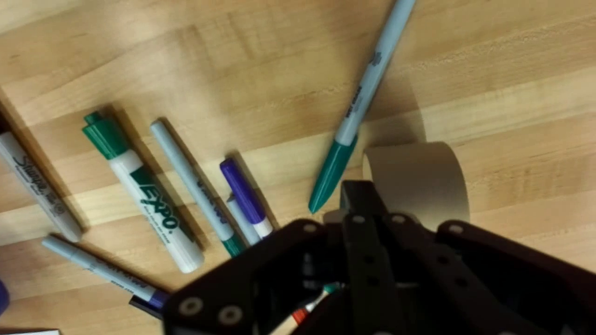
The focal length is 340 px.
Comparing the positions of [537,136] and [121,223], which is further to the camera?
[121,223]

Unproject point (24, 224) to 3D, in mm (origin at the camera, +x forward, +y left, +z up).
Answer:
(255, 204, -42)

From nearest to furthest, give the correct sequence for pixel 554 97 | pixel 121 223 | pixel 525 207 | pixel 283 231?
pixel 283 231 < pixel 554 97 < pixel 525 207 < pixel 121 223

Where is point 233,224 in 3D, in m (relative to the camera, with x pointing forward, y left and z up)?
(0.243, 0.046, -0.040)

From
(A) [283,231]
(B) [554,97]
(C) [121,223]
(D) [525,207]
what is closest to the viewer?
(A) [283,231]

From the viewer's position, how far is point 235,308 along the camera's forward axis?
85mm

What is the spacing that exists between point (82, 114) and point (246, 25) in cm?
12.0

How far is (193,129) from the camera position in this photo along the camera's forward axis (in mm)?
216

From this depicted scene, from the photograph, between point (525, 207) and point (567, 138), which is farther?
point (525, 207)

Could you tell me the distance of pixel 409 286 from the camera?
3.78 inches

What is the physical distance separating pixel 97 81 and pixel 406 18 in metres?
0.182

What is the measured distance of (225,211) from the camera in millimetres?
240

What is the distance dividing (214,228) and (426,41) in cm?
17.5

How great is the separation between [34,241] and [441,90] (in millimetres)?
309

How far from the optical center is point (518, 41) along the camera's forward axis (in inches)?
7.21

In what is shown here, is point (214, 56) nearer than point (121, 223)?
Yes

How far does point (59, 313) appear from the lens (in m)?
0.294

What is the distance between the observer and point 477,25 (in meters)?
0.181

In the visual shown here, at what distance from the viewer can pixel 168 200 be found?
23.3 cm

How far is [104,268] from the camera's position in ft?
0.847

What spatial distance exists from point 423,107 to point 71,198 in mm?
246

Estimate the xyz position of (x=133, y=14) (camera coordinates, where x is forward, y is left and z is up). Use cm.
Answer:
(19.0, 9.1, 8.5)
